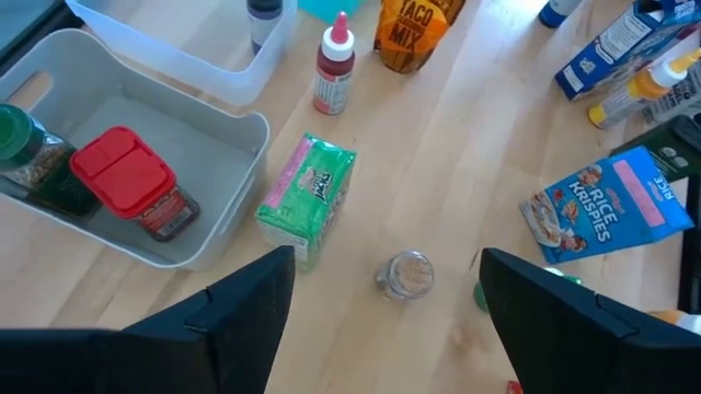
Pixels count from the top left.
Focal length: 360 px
Compared with the red-capped bottle, is the gripper farther left?
(A) No
(B) Yes
A

Based on this photo, does the end effector appear right of the red-lidded jar at (127, 175)?
(A) No
(B) Yes
B

For the green-lidded jar at (35, 151) to reach the location of the red-lidded jar at (127, 175), what distances along the camera's left/right, up/down and forward/back are needed?
(A) 2 in right, 1 in down and 1 in forward
(B) 2 in left, 1 in down and 1 in forward
A

If the robot picked up the green-lidded jar at (35, 151) and carried it over to the red-capped bottle, would it move up or down in the image?
(A) down
(B) up
B

